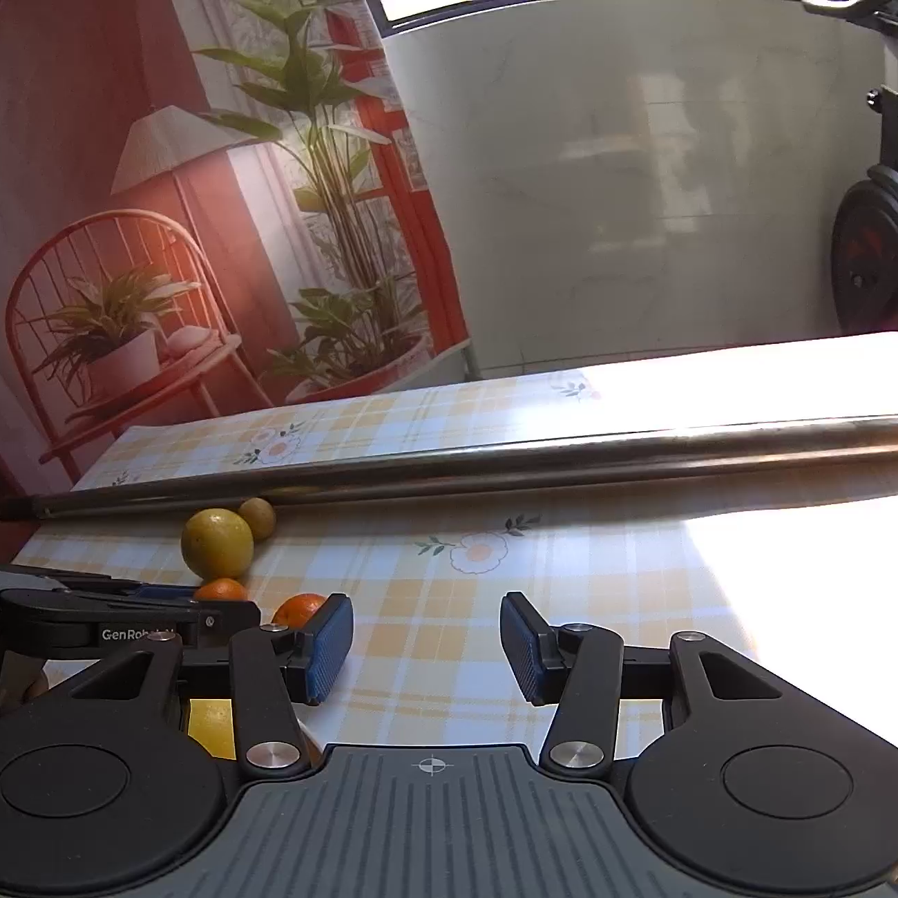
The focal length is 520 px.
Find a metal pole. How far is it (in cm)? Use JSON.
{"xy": [778, 444], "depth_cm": 23.6}
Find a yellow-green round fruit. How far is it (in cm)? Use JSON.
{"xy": [217, 541], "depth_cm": 28.8}
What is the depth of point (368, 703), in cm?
21.9
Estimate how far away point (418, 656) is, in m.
0.232
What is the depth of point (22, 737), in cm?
4.5
